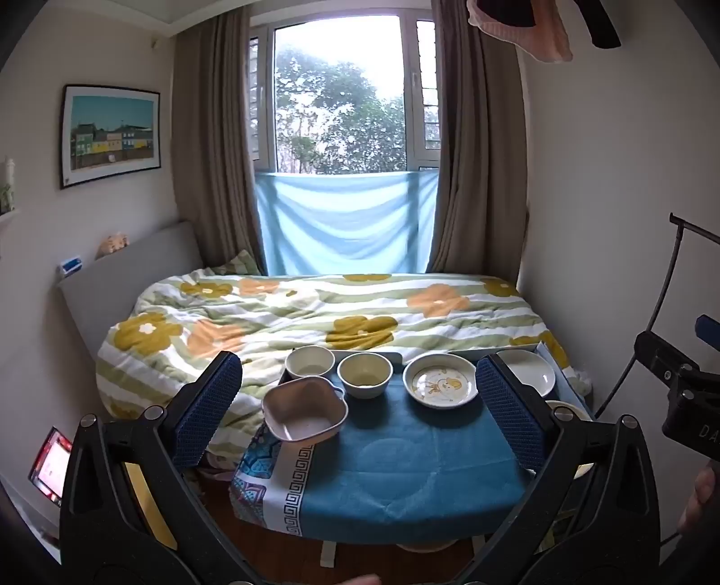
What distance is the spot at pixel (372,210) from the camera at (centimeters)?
169.3 cm

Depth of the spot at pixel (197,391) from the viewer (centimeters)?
7.8 cm

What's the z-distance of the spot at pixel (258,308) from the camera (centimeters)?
120.2 cm

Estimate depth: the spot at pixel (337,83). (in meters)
1.435 m

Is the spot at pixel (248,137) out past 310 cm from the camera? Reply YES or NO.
NO

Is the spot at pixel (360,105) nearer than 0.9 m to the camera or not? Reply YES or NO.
NO

